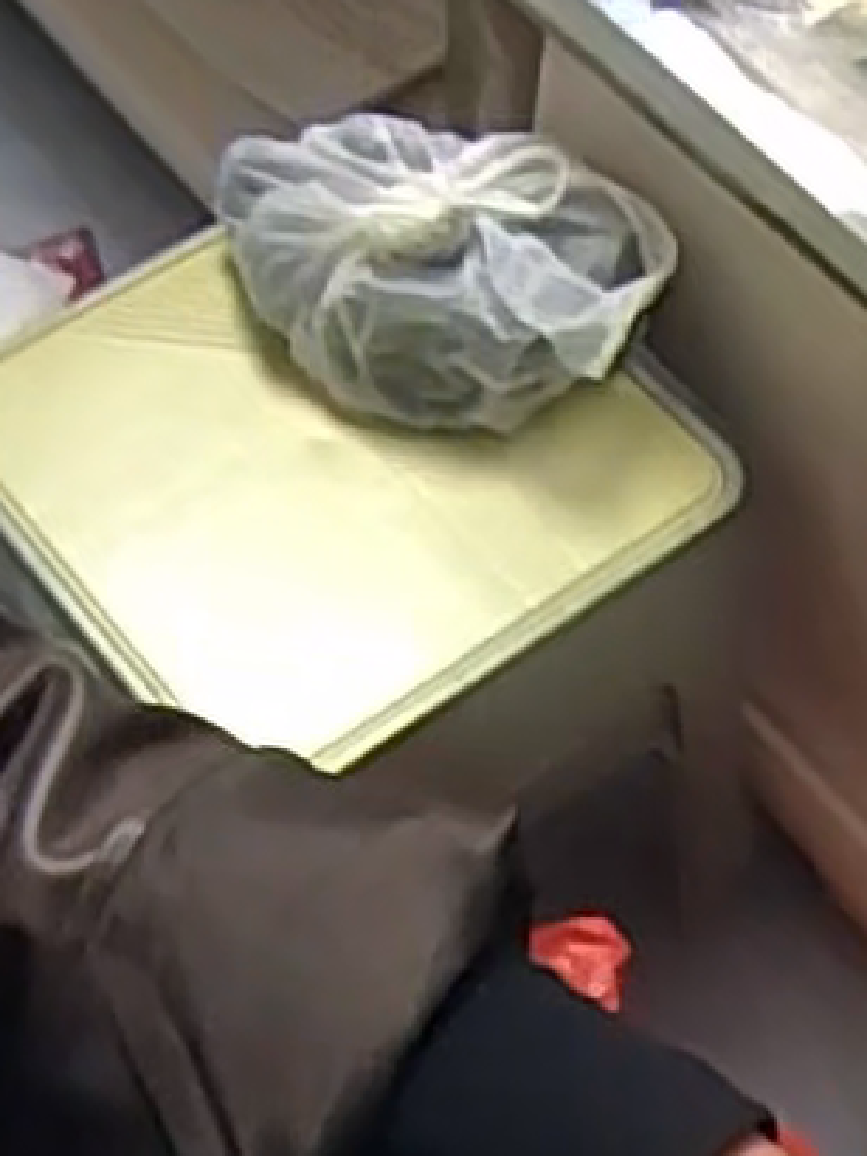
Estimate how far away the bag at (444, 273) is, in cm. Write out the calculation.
Edges: (212, 202), (676, 267)
True size: about 17.6 cm
Size in the image = sqrt((676 - 212)^2 + (267 - 202)^2) = 469 px
Focal length: about 2080 px
Depth = focal length * true size / size in the image = 2080 * 17.6 / 469 = 78.1 cm
